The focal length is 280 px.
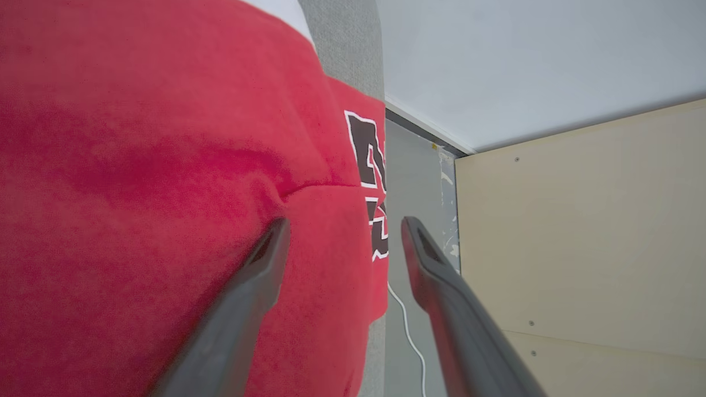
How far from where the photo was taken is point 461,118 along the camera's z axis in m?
0.736

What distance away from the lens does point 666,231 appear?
611mm

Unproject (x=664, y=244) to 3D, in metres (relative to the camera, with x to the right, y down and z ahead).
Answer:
(0.734, 0.106, 0.611)

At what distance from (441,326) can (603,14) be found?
2.055 feet

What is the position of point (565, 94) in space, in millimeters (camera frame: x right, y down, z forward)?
(484, -238, 635)

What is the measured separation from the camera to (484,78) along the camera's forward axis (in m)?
0.596

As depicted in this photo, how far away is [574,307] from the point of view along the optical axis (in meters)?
0.720

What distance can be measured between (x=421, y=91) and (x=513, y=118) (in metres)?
0.284

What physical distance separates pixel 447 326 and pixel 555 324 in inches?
36.73

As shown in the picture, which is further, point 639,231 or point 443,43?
point 639,231

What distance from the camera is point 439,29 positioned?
0.486 meters

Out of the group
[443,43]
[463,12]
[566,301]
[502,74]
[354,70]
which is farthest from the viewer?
[566,301]

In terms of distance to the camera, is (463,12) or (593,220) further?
(593,220)

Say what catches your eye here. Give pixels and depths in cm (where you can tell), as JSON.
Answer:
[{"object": "white cable", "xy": [406, 324]}, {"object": "white wall", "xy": [532, 59], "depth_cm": 54.2}, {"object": "grey floor", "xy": [412, 162]}, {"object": "beige panel", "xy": [589, 236], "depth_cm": 72.2}, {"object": "garment", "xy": [159, 191]}]

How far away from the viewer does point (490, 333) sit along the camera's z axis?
63 millimetres

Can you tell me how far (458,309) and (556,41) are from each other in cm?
62.6

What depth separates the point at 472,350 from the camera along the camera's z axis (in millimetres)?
60

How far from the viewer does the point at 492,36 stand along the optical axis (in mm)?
496
